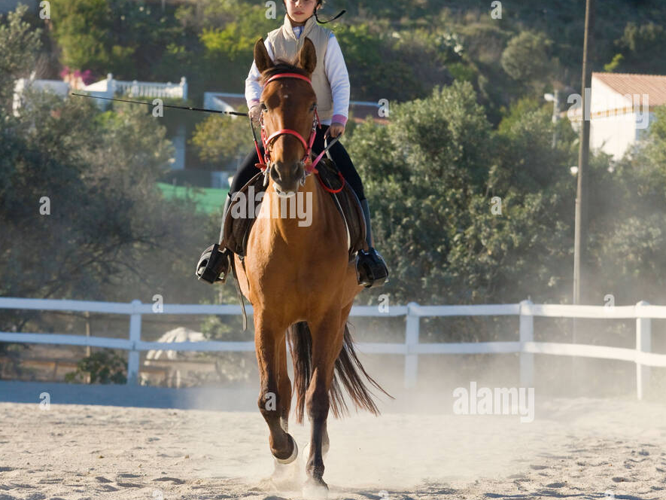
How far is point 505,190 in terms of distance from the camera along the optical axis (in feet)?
74.6

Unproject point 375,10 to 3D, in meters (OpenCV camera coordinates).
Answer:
(3.36, -19.17, 76.59)

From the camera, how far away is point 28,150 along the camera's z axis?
1833 cm

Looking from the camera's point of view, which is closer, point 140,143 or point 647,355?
point 647,355

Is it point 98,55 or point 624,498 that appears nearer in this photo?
point 624,498

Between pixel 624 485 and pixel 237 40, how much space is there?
54.6 metres

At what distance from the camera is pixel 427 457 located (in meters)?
8.35

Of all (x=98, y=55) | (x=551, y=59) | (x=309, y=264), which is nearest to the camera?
(x=309, y=264)

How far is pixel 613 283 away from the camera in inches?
904

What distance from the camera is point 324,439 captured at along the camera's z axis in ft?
21.9

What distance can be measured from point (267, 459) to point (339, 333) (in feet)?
6.31

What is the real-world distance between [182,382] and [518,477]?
15125 millimetres

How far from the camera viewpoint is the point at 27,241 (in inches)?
731

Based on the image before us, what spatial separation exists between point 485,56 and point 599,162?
155 feet

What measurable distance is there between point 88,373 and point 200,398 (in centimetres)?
600

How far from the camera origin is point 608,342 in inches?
889

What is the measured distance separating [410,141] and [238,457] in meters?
14.8

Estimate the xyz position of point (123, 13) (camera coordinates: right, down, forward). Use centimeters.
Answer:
(-1365, -1546, 6130)

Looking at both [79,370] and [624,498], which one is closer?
[624,498]

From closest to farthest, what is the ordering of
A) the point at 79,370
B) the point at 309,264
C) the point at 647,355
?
the point at 309,264
the point at 647,355
the point at 79,370

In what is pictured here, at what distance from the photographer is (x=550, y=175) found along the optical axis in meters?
23.5

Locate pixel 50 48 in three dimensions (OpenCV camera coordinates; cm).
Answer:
(-1803, -1284, 5960)

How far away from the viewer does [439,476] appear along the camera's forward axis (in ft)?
23.8
